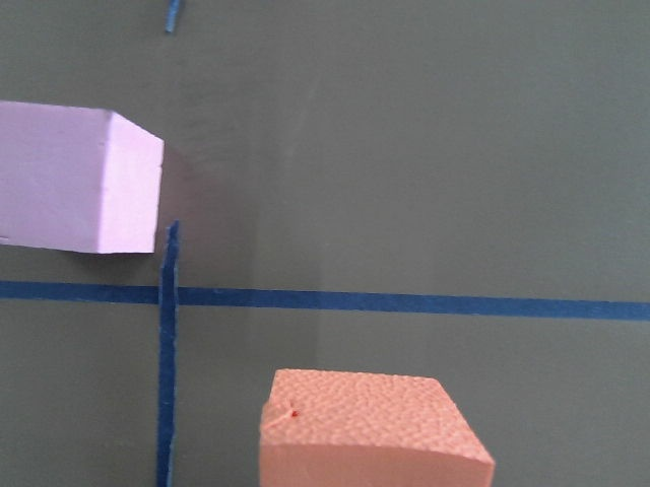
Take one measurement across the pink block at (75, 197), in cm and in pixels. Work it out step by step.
Actual size: about 5.9 cm
Opposite edges: (71, 251), (83, 107)
Size in pixels = sqrt((83 - 71)^2 + (251 - 107)^2) = 144 px
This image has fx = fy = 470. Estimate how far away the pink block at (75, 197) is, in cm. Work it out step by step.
Distance = focal length * actual size / size in pixels = 470 * 5.9 / 144 = 19.3 cm
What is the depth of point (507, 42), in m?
0.25
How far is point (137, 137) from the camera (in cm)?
22.0
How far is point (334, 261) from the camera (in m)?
0.25
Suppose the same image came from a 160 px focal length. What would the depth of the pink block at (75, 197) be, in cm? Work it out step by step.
Distance = focal length * actual size / size in pixels = 160 * 5.9 / 144 = 6.6 cm
